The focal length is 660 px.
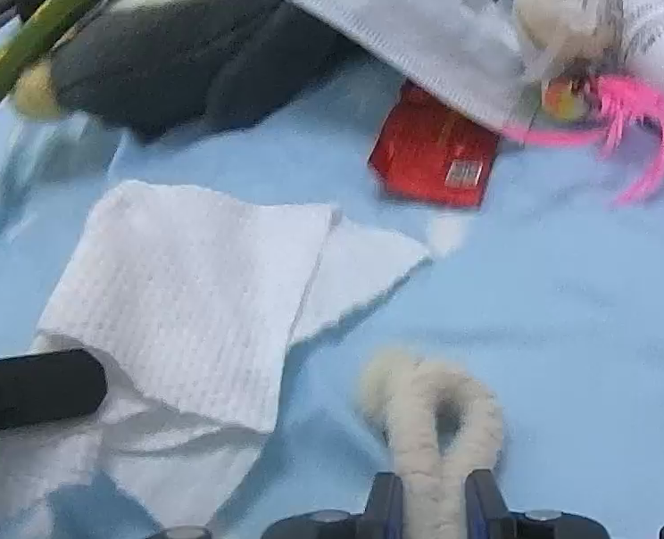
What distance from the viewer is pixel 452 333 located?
22.5 centimetres

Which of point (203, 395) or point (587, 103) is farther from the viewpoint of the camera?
point (587, 103)

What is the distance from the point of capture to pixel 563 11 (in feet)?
0.898

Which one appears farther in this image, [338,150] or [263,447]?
[338,150]

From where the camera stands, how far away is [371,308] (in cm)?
24.3

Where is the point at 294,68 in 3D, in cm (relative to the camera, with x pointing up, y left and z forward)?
(11.2, 2.3, 35.9)

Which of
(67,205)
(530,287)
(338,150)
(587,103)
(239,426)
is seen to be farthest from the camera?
(67,205)

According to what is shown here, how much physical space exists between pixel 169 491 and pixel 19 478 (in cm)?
4.5

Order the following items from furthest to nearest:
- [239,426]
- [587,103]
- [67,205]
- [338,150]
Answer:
[67,205] → [338,150] → [587,103] → [239,426]

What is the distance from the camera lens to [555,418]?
7.46 inches

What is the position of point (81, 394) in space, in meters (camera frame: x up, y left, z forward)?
(-0.032, 0.069, 0.169)

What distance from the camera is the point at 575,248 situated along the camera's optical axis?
24.1 centimetres

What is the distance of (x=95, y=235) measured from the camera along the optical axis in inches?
7.80

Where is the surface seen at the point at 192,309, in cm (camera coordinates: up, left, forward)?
(-1.2, 4.5, 20.8)

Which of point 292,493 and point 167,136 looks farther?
point 167,136

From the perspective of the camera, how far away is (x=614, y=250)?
23.4 cm

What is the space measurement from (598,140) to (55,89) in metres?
0.290

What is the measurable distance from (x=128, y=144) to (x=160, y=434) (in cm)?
21.0

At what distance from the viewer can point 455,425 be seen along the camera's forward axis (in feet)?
0.519

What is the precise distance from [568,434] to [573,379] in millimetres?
21

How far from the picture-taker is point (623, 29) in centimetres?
27.9

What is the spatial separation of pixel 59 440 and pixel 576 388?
0.155 meters

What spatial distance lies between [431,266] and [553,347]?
63 mm
